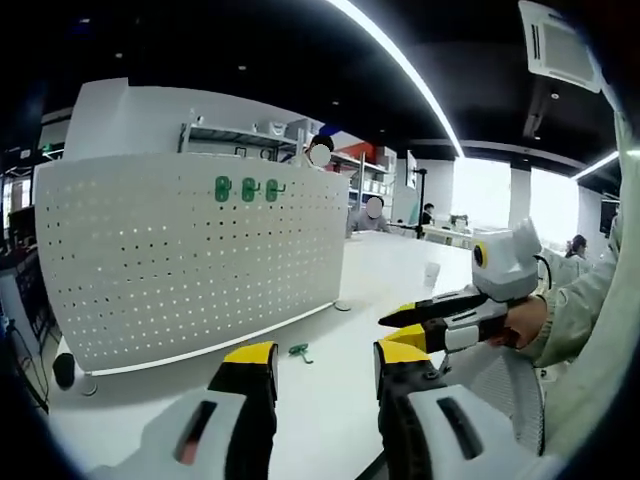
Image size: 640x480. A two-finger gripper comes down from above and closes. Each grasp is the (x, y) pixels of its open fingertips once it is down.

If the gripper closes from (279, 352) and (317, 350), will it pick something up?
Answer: Yes

